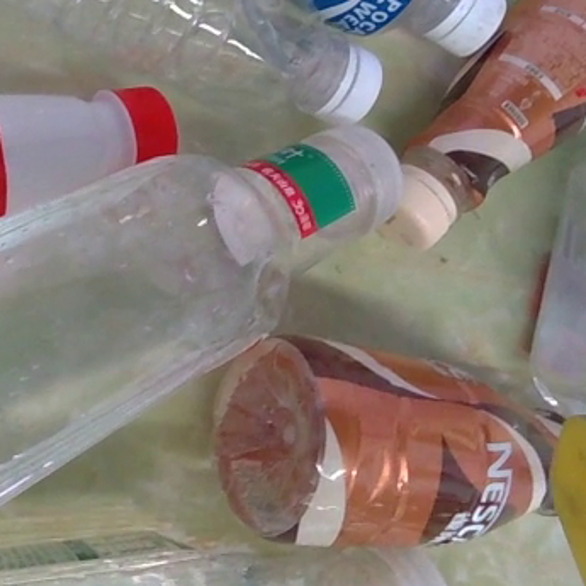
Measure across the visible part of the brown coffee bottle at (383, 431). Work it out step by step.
Real size ≈ 5.3 cm
Edges: (365, 545), (396, 358)
Apparent size = √((396 - 365)² + (545 - 358)²) = 190 px
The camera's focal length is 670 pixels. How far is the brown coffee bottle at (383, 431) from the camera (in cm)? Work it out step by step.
Distance from the camera = focal length × real size / apparent size = 670 × 5.3 / 190 = 18.7 cm
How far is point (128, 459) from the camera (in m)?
0.213
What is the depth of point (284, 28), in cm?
23.2
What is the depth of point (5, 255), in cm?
15.0
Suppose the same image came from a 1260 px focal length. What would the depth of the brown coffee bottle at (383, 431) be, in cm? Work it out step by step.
Distance from the camera = focal length × real size / apparent size = 1260 × 5.3 / 190 = 35.1 cm
